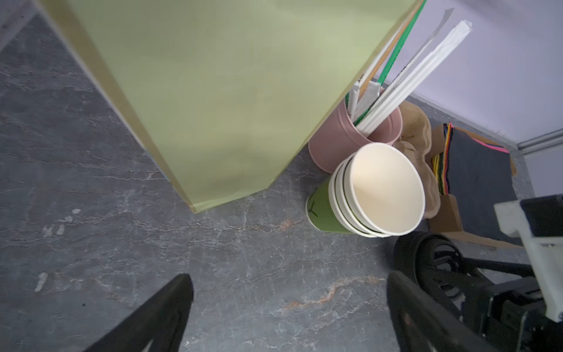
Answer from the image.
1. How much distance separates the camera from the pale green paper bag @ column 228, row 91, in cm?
Estimated at 8.1 centimeters.
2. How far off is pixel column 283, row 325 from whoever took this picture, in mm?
Approximately 261 millimeters.
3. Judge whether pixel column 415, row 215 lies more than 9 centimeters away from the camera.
yes
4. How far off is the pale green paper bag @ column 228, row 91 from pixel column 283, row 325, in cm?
Just about 28.4 centimeters.
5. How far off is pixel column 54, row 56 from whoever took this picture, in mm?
Roughly 271 millimeters from the viewpoint.
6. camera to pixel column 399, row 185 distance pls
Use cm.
22.7 centimeters or so.
